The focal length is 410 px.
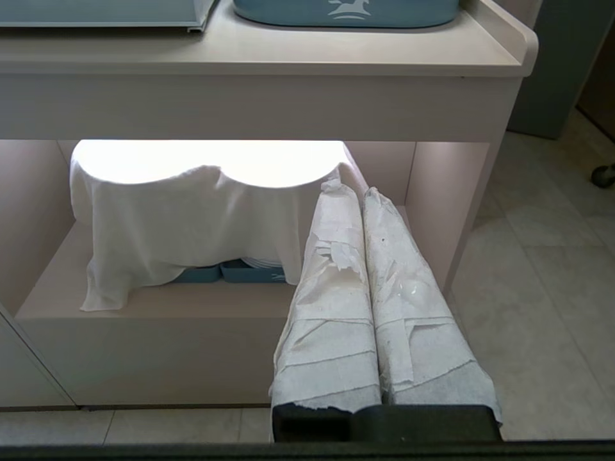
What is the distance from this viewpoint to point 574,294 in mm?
1347

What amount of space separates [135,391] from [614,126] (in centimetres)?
245.4

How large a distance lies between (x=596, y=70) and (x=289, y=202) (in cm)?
228.3

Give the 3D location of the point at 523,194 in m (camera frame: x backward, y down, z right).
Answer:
(-1.708, -0.152, 0.908)

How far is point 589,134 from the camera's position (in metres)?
2.063

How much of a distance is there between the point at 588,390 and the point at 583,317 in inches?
10.11

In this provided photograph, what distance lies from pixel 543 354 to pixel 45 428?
135.5cm

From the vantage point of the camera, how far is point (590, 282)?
4.541 ft

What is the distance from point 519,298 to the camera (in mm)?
1333

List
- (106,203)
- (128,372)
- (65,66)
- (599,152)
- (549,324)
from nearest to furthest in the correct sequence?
(65,66) → (106,203) → (128,372) → (549,324) → (599,152)

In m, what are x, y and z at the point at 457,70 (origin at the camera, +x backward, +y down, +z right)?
(-0.474, -0.185, 0.174)

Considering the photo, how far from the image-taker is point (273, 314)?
817mm

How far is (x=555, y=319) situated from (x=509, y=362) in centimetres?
24.6

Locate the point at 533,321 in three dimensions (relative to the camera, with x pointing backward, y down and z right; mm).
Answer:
(-1270, 283, 707)

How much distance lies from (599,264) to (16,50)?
171.0cm

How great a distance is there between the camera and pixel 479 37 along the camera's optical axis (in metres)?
0.541

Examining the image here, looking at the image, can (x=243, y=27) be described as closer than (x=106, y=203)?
Yes

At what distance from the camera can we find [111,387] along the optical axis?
0.997 m

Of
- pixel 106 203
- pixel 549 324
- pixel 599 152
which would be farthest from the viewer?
pixel 599 152

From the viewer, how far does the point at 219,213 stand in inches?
29.61

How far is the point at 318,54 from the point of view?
0.490 m

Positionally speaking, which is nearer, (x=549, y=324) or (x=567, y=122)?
(x=549, y=324)

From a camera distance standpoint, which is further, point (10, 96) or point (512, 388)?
point (512, 388)
